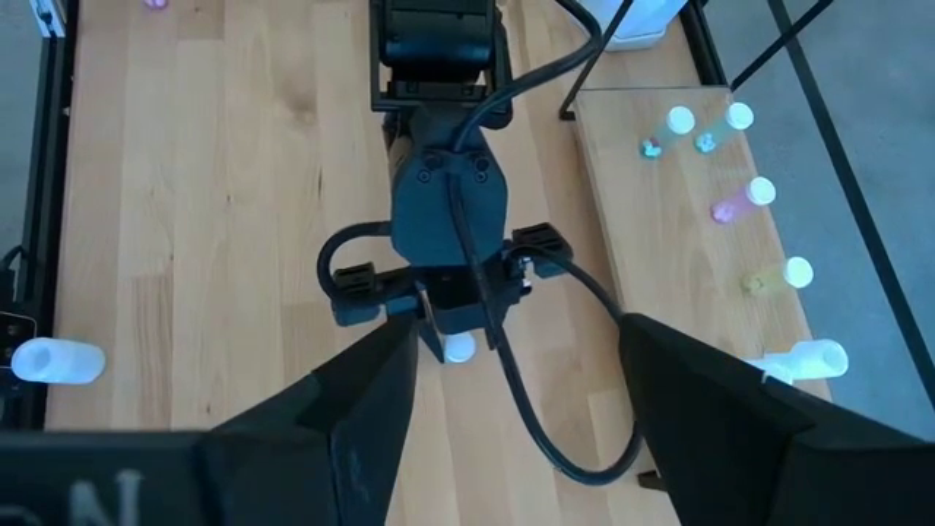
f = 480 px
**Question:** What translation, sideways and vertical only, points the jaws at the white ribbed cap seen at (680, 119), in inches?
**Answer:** right by 7.6, up by 0.8

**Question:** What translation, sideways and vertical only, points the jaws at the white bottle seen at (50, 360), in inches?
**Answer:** left by 12.7, down by 5.5

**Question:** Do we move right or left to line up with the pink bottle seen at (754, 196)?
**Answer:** right

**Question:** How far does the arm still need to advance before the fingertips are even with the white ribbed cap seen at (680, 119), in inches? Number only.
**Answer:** 14.7

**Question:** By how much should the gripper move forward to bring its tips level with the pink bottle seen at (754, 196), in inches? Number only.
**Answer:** 13.4

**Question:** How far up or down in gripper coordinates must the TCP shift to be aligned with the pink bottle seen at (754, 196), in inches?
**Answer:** down by 1.8

